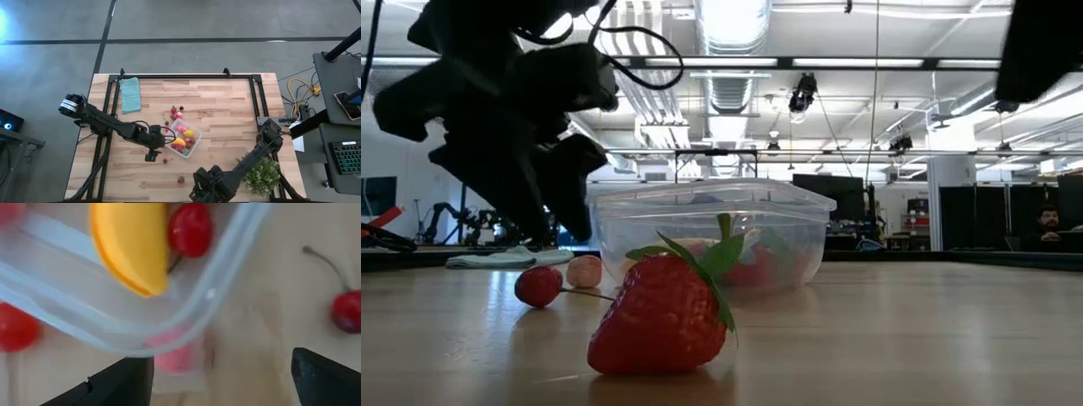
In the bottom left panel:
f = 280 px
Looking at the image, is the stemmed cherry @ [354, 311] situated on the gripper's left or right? right
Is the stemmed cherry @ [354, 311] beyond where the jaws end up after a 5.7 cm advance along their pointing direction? No
